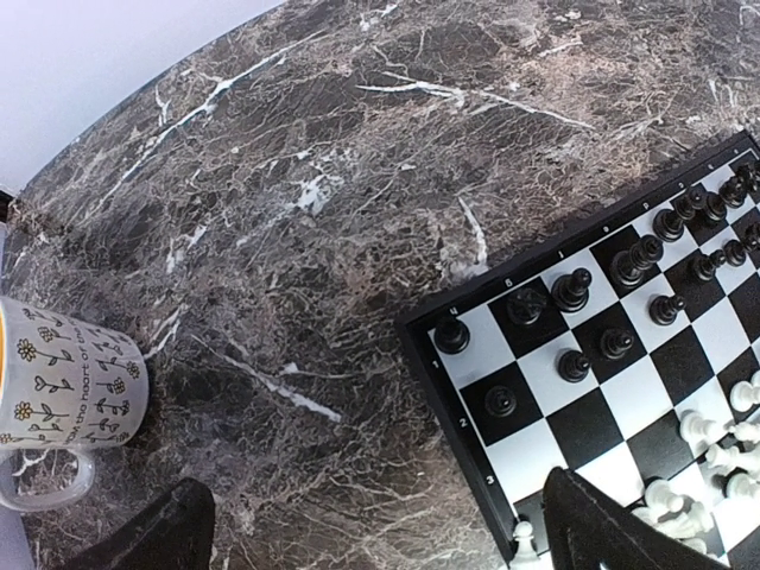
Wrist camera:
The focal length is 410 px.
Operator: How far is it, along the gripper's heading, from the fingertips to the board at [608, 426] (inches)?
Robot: Approx. 2.5 inches.
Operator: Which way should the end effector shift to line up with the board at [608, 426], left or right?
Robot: Going by the photo, right.
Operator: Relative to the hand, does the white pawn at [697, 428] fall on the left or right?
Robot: I'm going with right.
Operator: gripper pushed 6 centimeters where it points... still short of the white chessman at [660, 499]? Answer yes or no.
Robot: No.
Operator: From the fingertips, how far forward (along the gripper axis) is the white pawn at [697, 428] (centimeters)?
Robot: Roughly 4.3 centimeters.
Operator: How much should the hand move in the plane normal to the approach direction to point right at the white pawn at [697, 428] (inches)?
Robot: Go 6.2 inches to the right and 1.4 inches down.
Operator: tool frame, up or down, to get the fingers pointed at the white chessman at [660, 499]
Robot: Move down.
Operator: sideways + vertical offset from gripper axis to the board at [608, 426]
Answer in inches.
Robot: The in-plane displacement from the gripper axis to the board at [608, 426] amounts to 4.4 inches to the right and 1.7 inches down.
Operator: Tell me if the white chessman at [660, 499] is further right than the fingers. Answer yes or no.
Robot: Yes.
